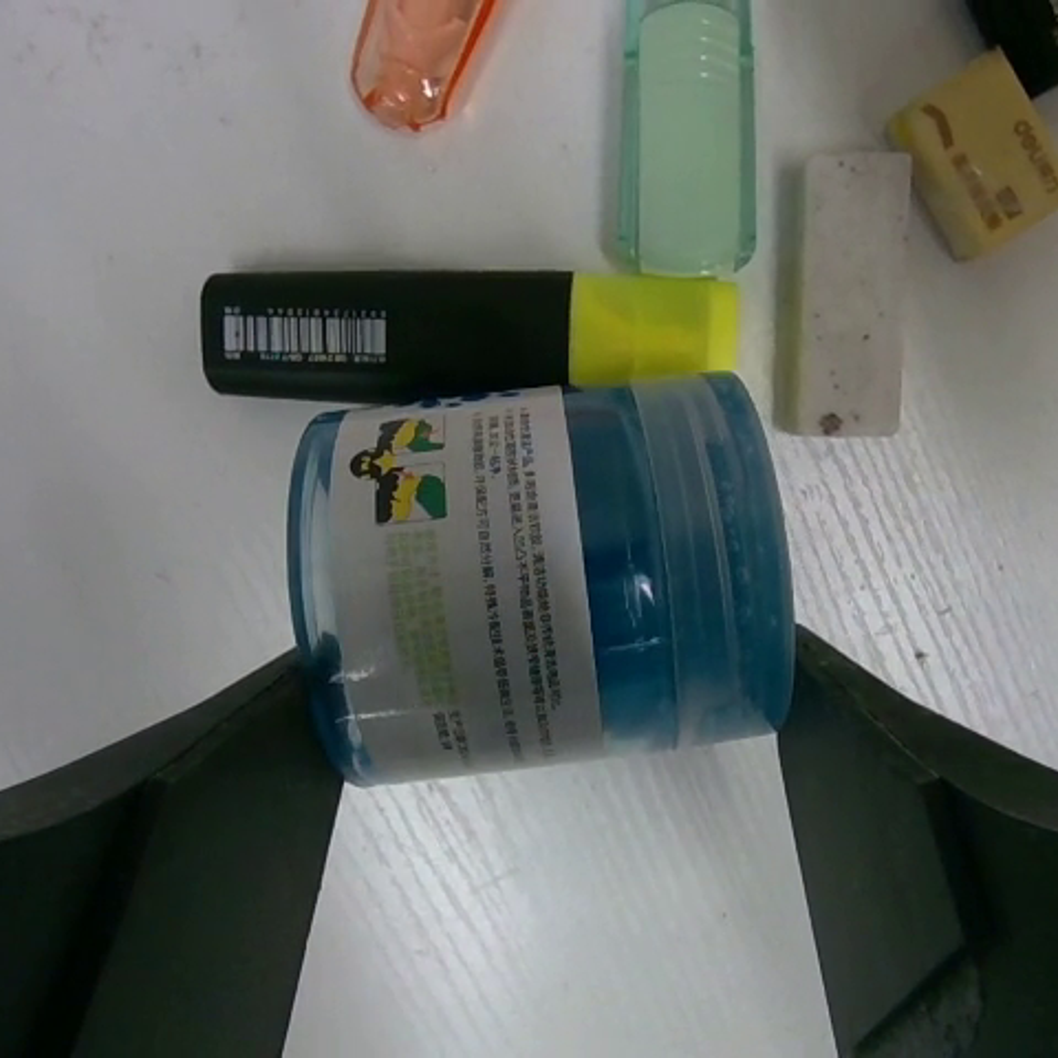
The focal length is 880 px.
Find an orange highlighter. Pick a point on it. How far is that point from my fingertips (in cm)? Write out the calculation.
Where the fingertips would meet: at (564, 648), depth ≈ 14.9 cm
Orange highlighter: at (417, 45), depth ≈ 16.2 cm
Forward = object depth − fingertip depth = 16.2 − 14.9 = 1.3 cm
Right of the fingertips ≈ -2.8 cm
Down from the fingertips ≈ -11.1 cm
Straight-line distance = √(forward² + right² + down²) = √(1.3² + (-2.8)² + (-11.1)²) = 11.5 cm
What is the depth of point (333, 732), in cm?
11.5
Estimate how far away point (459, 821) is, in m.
0.20
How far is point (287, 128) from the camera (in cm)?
17.3
